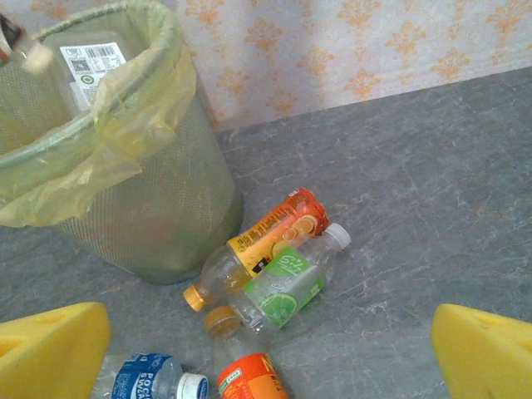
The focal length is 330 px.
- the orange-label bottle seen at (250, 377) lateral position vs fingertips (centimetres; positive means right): -2
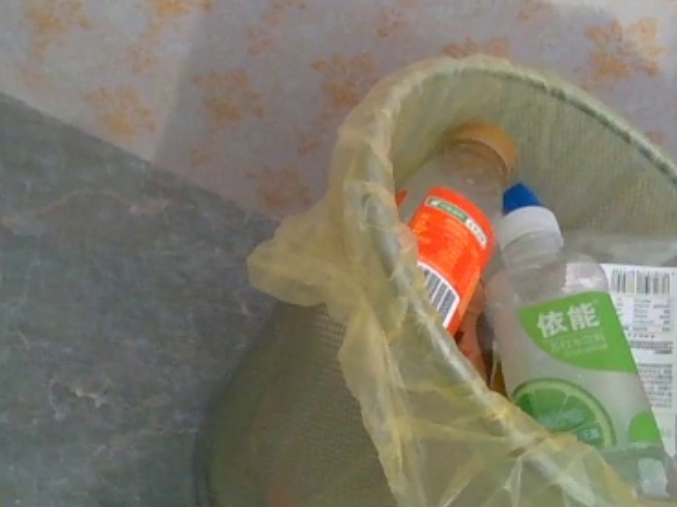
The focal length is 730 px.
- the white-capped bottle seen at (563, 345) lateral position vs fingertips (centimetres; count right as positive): 9
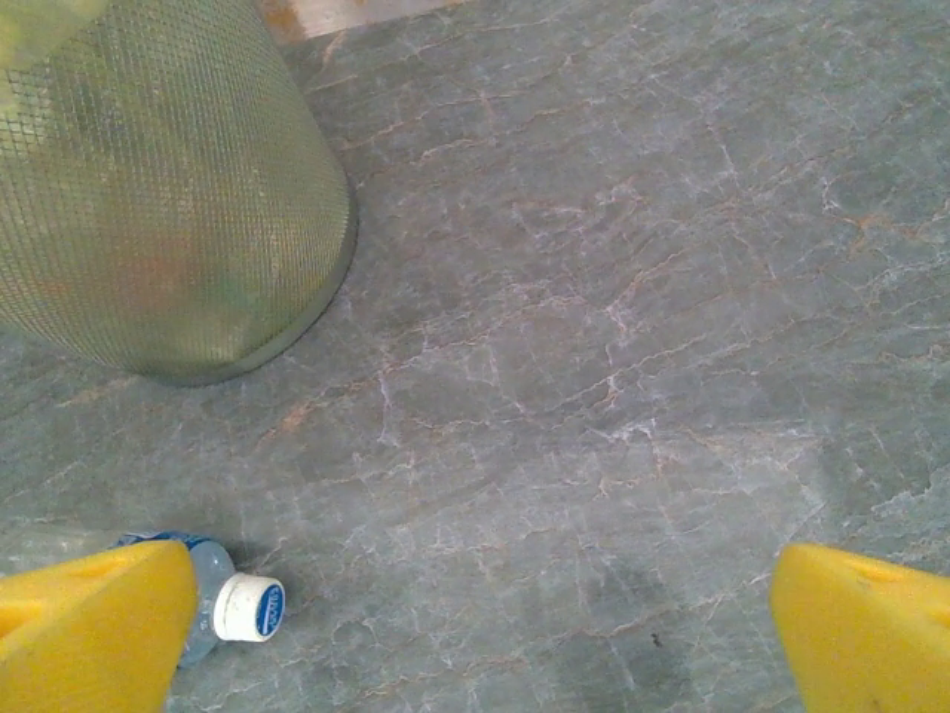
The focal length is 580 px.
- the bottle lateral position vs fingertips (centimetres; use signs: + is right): -12
